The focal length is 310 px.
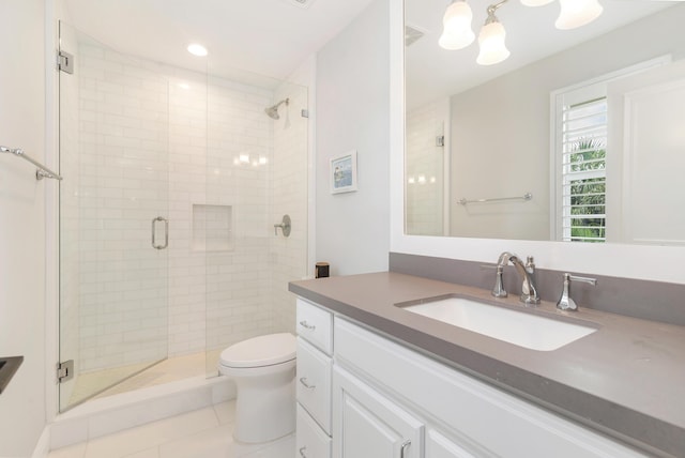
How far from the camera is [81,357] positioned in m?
2.03

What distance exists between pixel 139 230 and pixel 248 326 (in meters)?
1.17

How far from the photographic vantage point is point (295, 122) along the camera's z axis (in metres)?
2.54

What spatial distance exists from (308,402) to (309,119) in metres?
1.99

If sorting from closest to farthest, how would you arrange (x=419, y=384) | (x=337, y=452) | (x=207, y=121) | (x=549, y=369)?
(x=549, y=369) → (x=419, y=384) → (x=337, y=452) → (x=207, y=121)

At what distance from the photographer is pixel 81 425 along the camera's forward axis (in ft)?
5.57

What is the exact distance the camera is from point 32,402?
4.81 ft

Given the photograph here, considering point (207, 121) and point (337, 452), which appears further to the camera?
point (207, 121)

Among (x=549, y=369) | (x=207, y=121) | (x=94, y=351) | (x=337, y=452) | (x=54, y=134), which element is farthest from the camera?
(x=207, y=121)

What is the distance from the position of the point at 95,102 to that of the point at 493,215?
9.04ft

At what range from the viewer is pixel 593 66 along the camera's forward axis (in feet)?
3.12

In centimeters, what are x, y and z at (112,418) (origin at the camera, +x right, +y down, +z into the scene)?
(-131, 109, 176)

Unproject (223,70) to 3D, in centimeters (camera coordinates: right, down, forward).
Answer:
(-100, -133, 257)

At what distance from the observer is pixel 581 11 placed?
0.97m

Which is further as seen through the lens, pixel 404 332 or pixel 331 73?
pixel 331 73

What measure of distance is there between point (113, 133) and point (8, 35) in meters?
1.23

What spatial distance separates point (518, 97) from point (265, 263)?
6.75 feet

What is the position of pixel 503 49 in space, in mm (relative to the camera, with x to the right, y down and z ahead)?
(630, -701, 1205)

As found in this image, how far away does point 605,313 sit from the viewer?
2.87 feet

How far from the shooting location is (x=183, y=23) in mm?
2092

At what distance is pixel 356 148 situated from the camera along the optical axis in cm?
193

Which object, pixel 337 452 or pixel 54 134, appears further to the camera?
pixel 54 134

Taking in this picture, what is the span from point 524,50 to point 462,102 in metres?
0.28
